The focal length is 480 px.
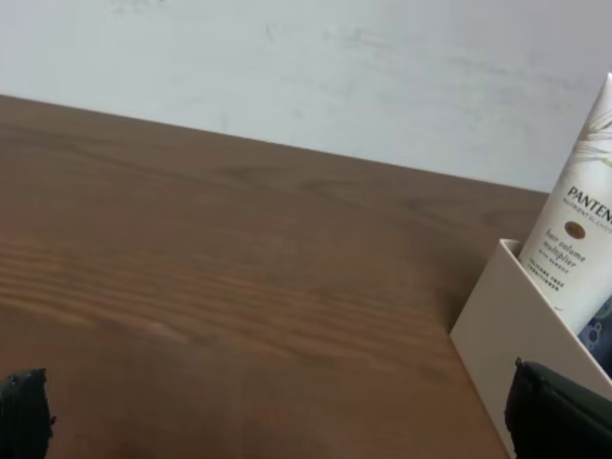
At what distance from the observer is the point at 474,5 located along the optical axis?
1.739ft

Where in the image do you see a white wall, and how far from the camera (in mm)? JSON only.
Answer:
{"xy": [235, 42], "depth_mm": 543}

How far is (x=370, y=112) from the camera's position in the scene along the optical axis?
0.59 meters

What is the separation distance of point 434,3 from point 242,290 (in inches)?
14.99

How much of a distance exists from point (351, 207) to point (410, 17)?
0.22 meters

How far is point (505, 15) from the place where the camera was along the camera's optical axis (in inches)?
21.14

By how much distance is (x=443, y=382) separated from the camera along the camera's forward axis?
337mm

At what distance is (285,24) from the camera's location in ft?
1.75

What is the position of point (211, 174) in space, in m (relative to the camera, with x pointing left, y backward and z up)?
(0.102, -0.510, 0.059)

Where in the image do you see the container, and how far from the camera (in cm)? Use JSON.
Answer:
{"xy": [504, 323], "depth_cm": 31.5}

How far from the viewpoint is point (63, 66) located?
0.55 metres

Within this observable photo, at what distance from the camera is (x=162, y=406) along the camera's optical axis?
272 mm

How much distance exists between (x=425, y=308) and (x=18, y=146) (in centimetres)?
42.8

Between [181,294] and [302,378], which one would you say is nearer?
[302,378]

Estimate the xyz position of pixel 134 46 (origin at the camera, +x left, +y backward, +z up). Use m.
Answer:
(0.200, -0.542, 0.212)

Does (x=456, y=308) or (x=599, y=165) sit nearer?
(x=599, y=165)

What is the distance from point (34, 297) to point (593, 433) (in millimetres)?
332

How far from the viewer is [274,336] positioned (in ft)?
1.11

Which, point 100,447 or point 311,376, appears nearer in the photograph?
point 100,447
